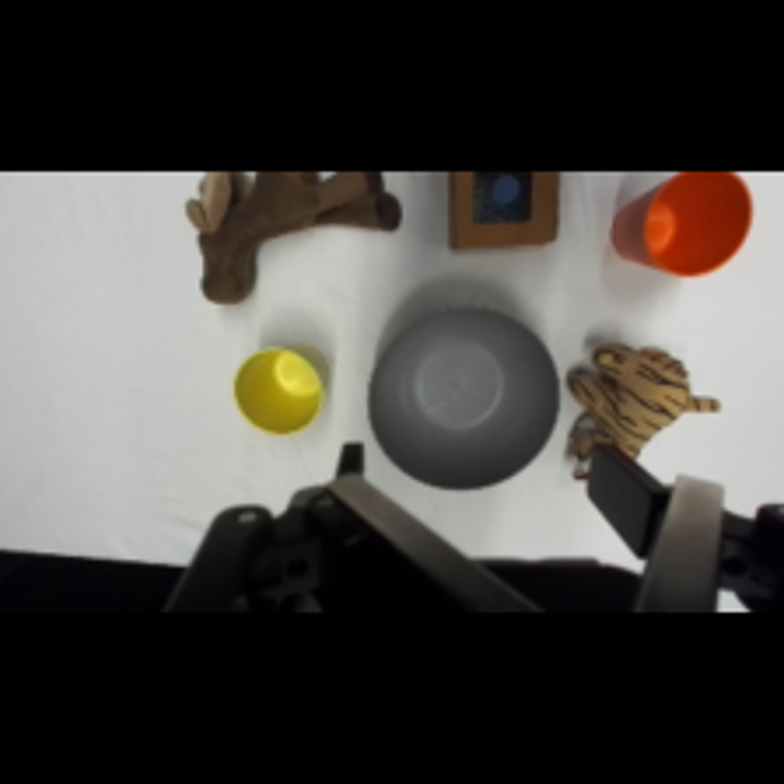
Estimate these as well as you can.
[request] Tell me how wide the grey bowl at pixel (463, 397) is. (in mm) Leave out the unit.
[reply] 175
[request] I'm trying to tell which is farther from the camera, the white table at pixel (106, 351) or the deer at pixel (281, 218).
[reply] white table
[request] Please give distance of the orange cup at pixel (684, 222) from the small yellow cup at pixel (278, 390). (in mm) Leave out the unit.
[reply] 419
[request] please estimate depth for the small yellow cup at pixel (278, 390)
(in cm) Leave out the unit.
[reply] 44.4
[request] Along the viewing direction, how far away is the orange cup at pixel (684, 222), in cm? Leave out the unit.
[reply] 38.7
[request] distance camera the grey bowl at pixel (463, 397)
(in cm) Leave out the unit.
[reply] 44.9
